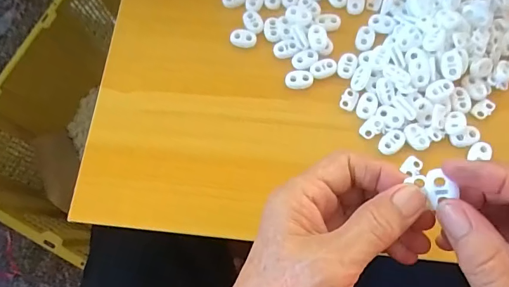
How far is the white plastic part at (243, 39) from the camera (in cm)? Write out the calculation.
Opposite edges: (229, 38), (256, 38)
Real size ~ 2.4 cm
Apparent size = 256 - 229 = 27 px
Focal length ~ 400 px
Depth = focal length * real size / apparent size = 400 * 2.4 / 27 = 35.6 cm
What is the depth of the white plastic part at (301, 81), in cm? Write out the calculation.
Opposite edges: (284, 80), (313, 79)
Real size ~ 2.4 cm
Apparent size = sqrt((313 - 284)**2 + (80 - 79)**2) = 29 px
Depth = focal length * real size / apparent size = 400 * 2.4 / 29 = 33.1 cm
